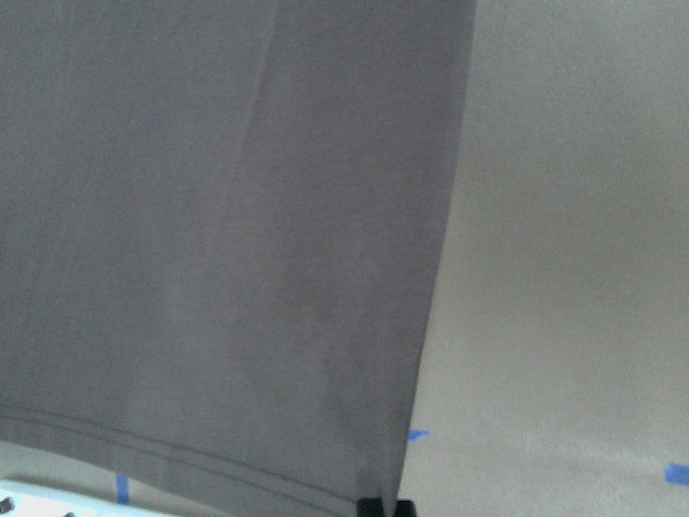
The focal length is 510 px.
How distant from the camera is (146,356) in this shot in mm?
309

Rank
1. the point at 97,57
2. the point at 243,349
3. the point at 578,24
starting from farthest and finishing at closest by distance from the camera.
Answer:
the point at 97,57 > the point at 243,349 > the point at 578,24

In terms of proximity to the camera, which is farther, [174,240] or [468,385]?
[174,240]

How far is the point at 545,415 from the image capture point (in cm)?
26.7

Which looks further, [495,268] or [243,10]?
[243,10]

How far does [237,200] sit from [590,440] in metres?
0.23

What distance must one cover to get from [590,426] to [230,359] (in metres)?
0.20

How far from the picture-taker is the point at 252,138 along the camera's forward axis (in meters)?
0.30

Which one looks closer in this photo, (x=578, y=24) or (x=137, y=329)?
(x=578, y=24)

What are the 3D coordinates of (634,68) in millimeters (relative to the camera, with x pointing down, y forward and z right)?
(-91, 243, 139)

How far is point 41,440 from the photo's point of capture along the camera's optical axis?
1.072ft

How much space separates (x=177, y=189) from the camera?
315 millimetres

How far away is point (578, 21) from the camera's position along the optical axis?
0.25m

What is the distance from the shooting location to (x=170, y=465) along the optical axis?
29.3 cm

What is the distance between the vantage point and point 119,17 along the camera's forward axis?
1.087 feet

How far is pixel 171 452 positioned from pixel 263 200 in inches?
6.14

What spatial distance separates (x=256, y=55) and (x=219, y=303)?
15.0 cm

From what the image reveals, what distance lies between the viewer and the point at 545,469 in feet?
0.88

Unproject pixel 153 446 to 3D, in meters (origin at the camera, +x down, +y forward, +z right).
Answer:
(0.111, 0.300, -0.112)

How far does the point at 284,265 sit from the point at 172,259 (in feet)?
0.24

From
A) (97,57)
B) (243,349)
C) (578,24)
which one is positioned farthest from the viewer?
(97,57)

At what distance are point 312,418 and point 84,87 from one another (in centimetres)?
26.6

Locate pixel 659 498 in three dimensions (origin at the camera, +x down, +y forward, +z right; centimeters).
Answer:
(11.9, 25.3, 15.6)
